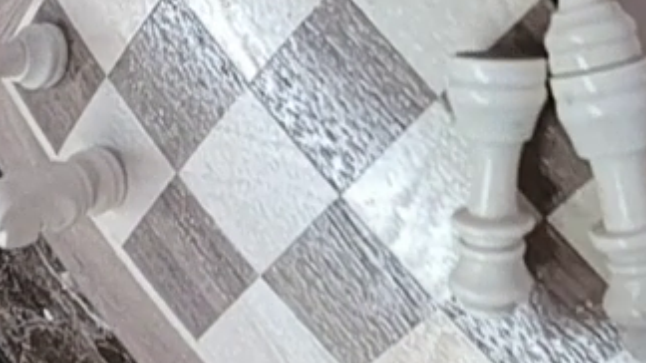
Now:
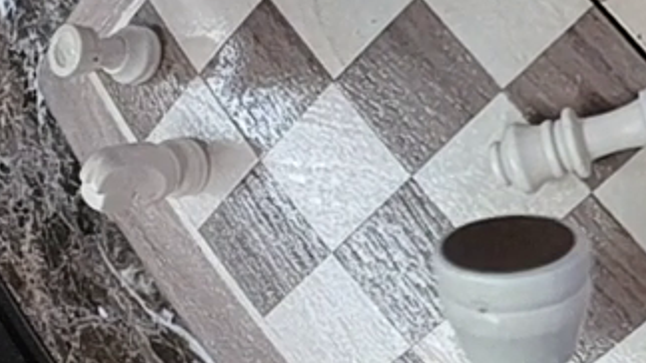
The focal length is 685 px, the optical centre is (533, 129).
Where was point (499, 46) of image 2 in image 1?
[432, 45]
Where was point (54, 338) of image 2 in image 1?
[6, 338]
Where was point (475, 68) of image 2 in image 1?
[405, 71]
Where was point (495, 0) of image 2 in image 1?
out of view
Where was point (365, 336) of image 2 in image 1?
out of view
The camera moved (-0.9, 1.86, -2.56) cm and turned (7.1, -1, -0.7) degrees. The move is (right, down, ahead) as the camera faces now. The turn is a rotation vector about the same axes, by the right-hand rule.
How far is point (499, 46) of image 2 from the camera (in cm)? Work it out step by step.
Same point in image 1: (432, 45)
Lens distortion: small
Without the rotation = (432, 45) rotated by (-7.1, 1, 0.7) degrees = (445, 129)
Shift in y = 129 − 46 = 83 px
Pixels from centre = 129 − 129 = 0 px
Depth = (focal length × move down − pixels from centre × move ahead) ÷ shift = (685 × 1.86 − 0 × (-2.56)) ÷ 83 = (1274.1 − 0) ÷ 83 = 1274.1 ÷ 83 = 15.4 cm
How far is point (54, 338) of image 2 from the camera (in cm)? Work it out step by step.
Same point in image 1: (6, 338)
Lens distortion: too large to triangulate
Depth by eye ≈ 21.4 cm
